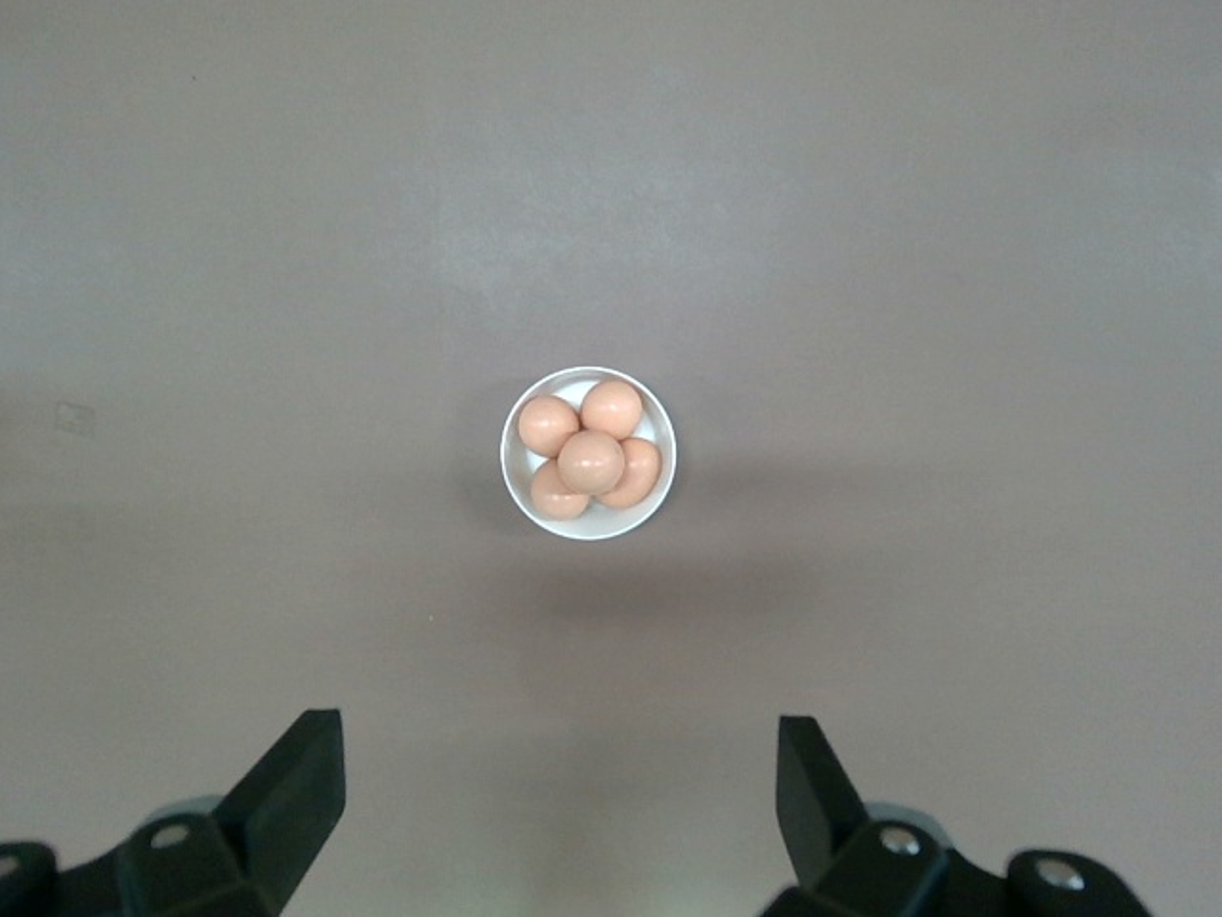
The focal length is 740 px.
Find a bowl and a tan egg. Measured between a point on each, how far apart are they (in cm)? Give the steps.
Bowl: at (600, 524), depth: about 52.1 cm
Tan egg: at (613, 402), depth: about 49.4 cm
Difference across the image: about 8.4 cm
Depth difference = 52.1 - 49.4 = 2.7 cm
Total distance = sqrt(difference across the image^2 + depth difference^2) = sqrt(8.4^2 + 2.7^2) = 8.8 cm
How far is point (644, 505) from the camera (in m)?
0.52
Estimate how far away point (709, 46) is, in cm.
50.0
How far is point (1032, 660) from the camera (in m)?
0.58
